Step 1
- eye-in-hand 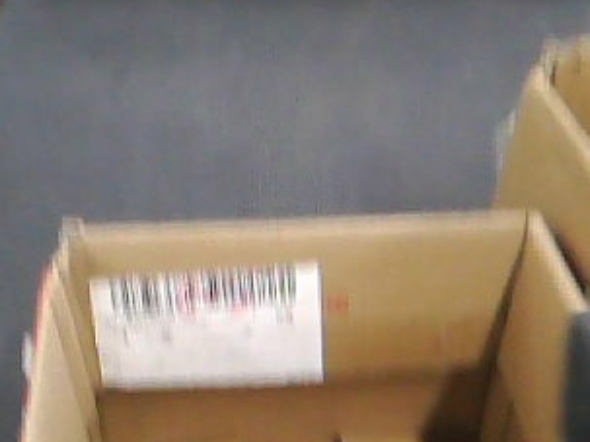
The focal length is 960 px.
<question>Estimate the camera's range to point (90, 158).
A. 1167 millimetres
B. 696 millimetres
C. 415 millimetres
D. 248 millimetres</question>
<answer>B</answer>
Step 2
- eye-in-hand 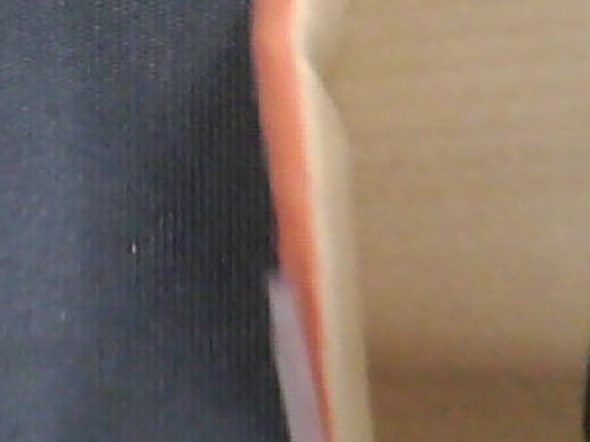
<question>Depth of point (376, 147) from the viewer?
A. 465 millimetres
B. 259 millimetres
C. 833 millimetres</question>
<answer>B</answer>
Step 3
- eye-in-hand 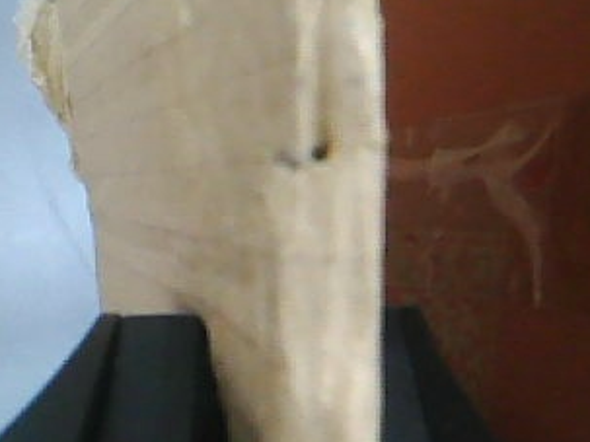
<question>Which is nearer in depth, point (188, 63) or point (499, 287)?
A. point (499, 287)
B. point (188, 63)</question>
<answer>B</answer>
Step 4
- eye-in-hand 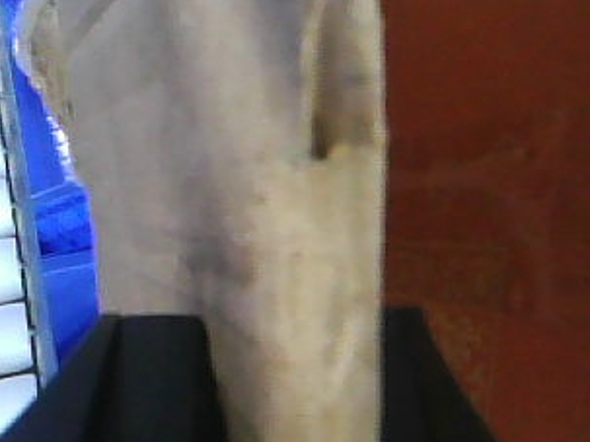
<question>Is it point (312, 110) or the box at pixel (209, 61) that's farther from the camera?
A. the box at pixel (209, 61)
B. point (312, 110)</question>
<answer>A</answer>
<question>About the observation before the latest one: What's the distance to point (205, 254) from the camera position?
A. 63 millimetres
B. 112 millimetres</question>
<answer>B</answer>
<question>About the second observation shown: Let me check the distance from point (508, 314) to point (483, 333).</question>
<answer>8 millimetres</answer>
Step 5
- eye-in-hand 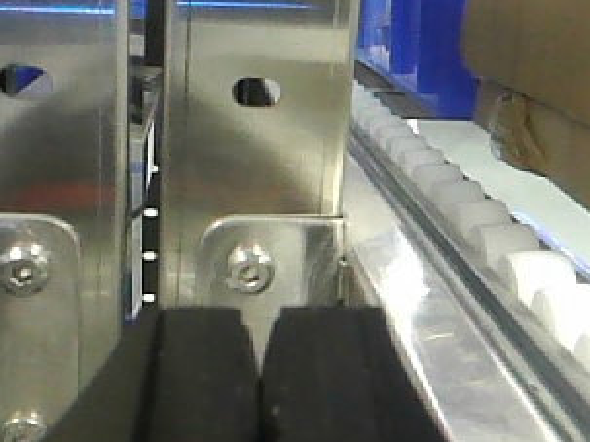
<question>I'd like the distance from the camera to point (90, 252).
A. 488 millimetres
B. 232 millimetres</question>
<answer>B</answer>
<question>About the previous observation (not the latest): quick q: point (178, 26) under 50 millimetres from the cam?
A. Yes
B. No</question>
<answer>B</answer>
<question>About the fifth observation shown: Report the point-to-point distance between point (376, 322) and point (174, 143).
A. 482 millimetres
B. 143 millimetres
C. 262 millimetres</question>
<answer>B</answer>
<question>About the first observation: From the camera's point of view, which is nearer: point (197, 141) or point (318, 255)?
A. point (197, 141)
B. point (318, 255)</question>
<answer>B</answer>
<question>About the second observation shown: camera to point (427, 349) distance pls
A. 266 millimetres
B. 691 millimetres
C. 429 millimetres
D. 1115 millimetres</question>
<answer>A</answer>
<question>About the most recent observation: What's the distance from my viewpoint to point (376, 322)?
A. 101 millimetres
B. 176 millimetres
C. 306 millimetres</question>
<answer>A</answer>
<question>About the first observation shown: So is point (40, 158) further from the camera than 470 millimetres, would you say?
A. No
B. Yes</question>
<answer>B</answer>
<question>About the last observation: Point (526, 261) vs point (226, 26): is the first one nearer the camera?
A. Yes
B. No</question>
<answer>B</answer>
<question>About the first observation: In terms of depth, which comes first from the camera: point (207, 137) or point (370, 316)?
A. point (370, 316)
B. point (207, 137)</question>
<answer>A</answer>
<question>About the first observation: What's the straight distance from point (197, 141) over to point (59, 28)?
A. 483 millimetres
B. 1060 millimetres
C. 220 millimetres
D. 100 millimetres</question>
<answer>C</answer>
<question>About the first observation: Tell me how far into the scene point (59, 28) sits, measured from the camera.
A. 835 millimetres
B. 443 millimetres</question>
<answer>A</answer>
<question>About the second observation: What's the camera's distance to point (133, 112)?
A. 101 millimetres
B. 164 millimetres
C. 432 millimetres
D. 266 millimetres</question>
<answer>D</answer>
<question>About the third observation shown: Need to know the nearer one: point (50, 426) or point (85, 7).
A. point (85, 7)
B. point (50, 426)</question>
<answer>B</answer>
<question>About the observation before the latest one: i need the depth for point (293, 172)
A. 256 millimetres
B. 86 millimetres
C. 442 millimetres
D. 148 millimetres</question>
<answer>B</answer>
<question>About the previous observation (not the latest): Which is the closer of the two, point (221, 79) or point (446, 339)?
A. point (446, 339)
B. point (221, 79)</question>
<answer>B</answer>
